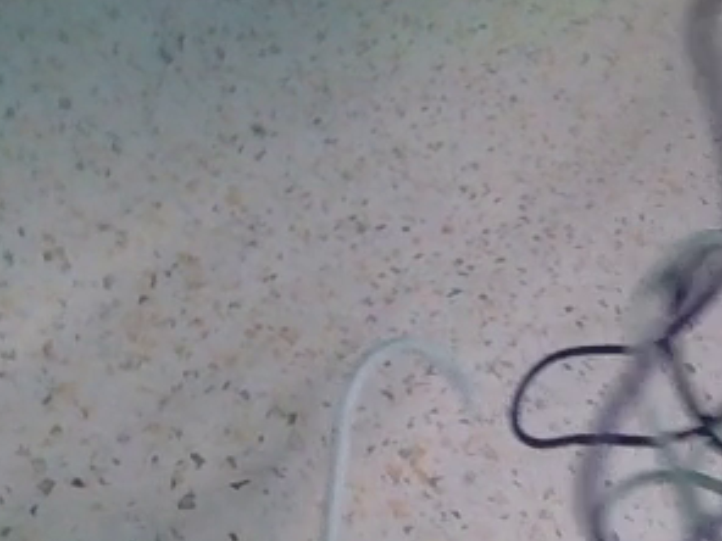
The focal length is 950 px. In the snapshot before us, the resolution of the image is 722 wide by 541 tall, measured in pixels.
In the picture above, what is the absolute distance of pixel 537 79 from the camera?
1.098 ft

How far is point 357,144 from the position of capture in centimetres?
27.7

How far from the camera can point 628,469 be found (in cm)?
24.4

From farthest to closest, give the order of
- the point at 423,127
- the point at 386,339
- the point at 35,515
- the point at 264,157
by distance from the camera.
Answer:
the point at 423,127 → the point at 264,157 → the point at 386,339 → the point at 35,515

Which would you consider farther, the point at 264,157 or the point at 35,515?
the point at 264,157

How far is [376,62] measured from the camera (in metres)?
0.30

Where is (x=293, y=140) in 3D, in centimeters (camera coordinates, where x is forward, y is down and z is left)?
(26.9, -3.5, 1.7)

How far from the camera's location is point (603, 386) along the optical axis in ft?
0.85

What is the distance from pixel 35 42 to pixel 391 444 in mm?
134

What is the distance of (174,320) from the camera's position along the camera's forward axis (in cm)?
21.9

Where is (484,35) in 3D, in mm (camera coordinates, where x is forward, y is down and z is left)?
(337, -81, -44)

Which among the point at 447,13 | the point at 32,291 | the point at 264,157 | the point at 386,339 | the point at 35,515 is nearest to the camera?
the point at 35,515

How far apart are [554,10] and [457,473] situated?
0.694 ft

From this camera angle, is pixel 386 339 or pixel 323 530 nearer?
pixel 323 530

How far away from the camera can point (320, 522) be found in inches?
7.97

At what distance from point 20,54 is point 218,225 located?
0.06 meters

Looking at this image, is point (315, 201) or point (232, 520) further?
point (315, 201)

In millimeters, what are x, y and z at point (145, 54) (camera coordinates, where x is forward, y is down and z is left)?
(265, -56, 56)

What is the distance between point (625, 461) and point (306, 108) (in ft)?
0.44

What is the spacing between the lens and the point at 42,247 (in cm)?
21.8

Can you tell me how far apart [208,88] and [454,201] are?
0.244 feet

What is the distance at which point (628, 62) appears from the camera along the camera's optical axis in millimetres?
367

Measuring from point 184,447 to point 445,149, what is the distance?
0.433ft
